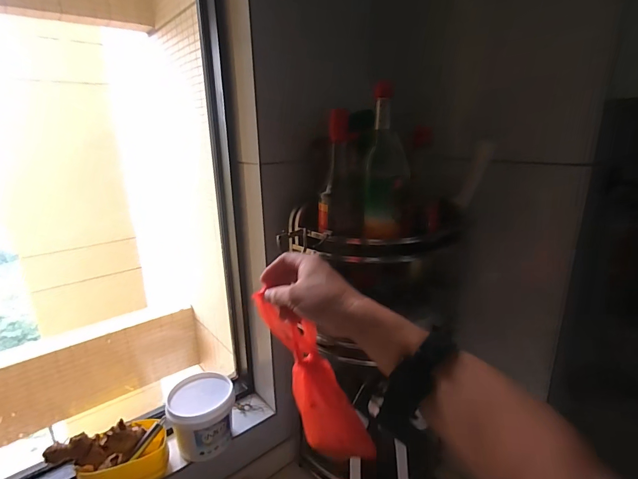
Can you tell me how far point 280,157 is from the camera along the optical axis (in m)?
0.676

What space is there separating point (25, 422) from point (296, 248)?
1.898ft

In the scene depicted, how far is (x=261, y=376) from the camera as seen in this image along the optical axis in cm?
86.3

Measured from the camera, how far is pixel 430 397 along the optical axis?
0.320 m

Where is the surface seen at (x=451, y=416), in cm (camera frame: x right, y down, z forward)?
(11.2, 15.0, 30.3)

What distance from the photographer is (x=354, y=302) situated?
370 millimetres

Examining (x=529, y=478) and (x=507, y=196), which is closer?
(x=529, y=478)

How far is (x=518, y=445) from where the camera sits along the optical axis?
0.875 ft

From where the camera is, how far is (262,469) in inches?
32.16

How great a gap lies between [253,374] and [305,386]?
433mm

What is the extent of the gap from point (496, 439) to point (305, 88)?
614 mm

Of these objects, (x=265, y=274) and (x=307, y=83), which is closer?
(x=265, y=274)

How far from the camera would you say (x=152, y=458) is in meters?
0.646

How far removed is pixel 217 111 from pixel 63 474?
0.745m

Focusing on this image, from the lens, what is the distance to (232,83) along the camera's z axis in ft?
2.258

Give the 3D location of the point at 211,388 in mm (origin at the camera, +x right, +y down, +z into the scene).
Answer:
(-219, 302, 725)

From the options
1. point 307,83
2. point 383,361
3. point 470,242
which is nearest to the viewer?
point 383,361

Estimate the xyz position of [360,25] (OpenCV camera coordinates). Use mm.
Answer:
(77, -403, 676)

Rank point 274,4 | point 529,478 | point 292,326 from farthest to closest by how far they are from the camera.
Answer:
point 274,4, point 292,326, point 529,478

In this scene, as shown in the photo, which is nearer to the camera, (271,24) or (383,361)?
(383,361)

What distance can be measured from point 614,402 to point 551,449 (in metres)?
0.648

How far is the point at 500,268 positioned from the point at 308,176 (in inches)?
20.18

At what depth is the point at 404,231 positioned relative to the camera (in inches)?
24.51
